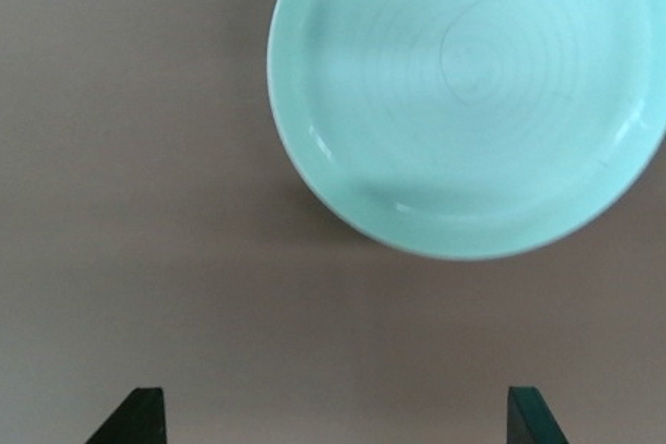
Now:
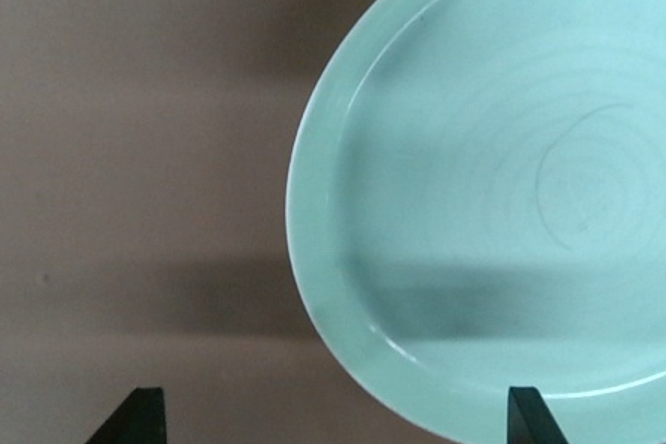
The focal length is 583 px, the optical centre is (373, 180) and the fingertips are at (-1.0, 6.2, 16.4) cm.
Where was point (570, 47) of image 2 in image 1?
out of view
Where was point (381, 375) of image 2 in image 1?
[357, 210]
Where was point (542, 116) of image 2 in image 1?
[439, 7]
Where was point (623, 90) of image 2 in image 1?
out of view
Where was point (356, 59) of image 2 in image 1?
out of view
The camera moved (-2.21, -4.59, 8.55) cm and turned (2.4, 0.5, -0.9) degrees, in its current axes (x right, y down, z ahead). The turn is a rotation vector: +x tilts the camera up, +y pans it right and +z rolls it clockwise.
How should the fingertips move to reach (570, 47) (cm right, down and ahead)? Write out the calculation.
Match in image 1: out of view, so can't triangulate
Depth by eye ≈ 16.7 cm
Right of the camera = (x - centre x) × depth / focal length = (570 - 373) × 16.7 / 583 = 5.6 cm
Down from the camera = (y - centre y) × depth / focal length = (47 - 180) × 16.7 / 583 = -3.8 cm
From the fingertips = (right, down, depth) - fingertips = (5.6, -3.8, 16.7) - (-1.0, 6.2, 16.4) = (6.6, -10.0, 0.3) cm
Would closing now pinch that exact spot? no
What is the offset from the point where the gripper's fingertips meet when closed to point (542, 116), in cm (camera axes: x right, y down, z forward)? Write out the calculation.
Match in image 1: (439, 7)
Lens distortion: small
With the camera's turn undone = (439, 7) rotated by (-2.4, -0.5, 0.9) degrees = (436, 34)
Parallax in x = 436 - 542 = -106 px
Pixels from centre = 436 - 373 = 63 px
Depth = (focal length × move right - pixels from centre × move ahead) / parallax = (583 × (-2.21) - 63 × 8.55) / (-106) = (-1288.43 - 538.65) / (-106) = -1827.08 / (-106) = 17.2 cm
Right of the camera = (x - centre x) × depth / focal length = (542 - 373) × 17.2 / 583 = 5.0 cm
Down from the camera = (y - centre y) × depth / focal length = (116 - 180) × 17.2 / 583 = -1.9 cm
From the fingertips = (right, down, depth) - fingertips = (5.0, -1.9, 17.2) - (-1.0, 6.2, 16.4) = (6.0, -8.1, 0.8) cm
Would closing now pinch that exact spot? no
